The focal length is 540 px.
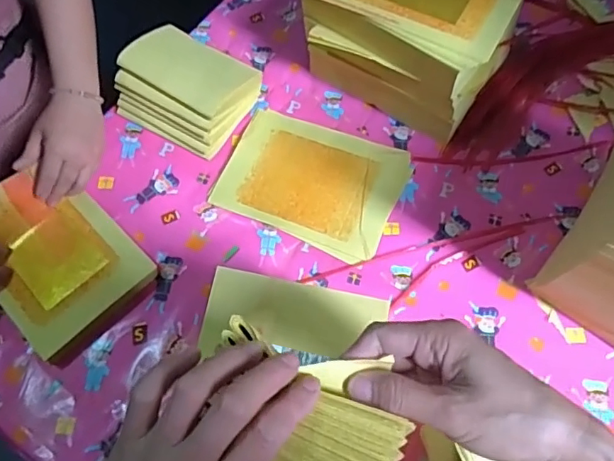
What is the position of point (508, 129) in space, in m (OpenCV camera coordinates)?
(0.277, -0.139, 0.739)

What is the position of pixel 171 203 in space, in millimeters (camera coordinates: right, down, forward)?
(-182, -36, 716)

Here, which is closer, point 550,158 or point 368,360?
point 368,360

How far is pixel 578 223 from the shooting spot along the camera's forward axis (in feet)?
2.091

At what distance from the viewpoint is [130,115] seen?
760 millimetres

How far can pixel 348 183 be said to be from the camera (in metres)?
0.719

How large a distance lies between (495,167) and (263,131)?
1.056ft

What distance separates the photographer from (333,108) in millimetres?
772

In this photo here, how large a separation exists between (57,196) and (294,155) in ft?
1.011

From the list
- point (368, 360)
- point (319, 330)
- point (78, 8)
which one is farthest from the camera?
point (78, 8)

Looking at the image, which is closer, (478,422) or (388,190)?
(478,422)

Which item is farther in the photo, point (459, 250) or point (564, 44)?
point (564, 44)

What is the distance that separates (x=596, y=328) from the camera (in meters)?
0.616

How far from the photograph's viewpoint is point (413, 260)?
26.55 inches

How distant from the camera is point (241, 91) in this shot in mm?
723

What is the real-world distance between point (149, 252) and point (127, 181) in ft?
0.366

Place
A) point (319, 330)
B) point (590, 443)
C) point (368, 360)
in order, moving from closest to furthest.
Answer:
1. point (590, 443)
2. point (368, 360)
3. point (319, 330)

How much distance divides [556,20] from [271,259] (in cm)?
56.7

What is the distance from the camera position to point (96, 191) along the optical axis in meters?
0.714

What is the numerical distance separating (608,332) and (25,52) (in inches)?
31.44

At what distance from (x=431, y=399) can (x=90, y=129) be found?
545 millimetres

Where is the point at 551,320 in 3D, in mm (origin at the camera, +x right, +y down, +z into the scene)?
(290, 106, 635)

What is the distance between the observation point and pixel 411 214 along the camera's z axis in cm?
70.2
